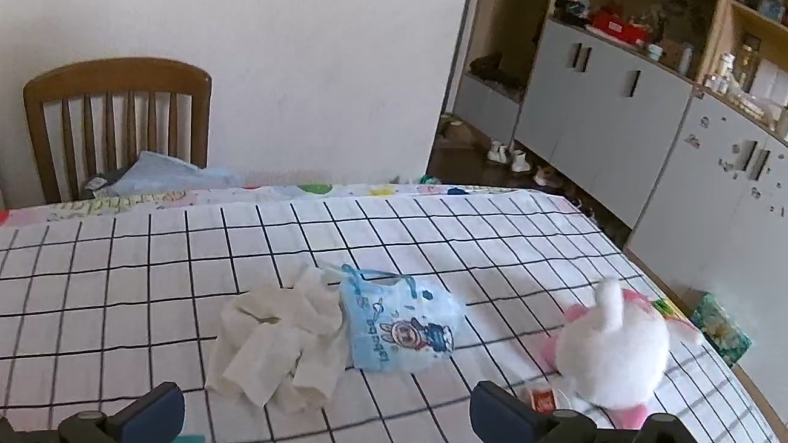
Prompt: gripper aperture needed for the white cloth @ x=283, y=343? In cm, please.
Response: Approximately 9.7 centimeters

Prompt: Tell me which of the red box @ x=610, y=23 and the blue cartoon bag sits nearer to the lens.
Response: The blue cartoon bag

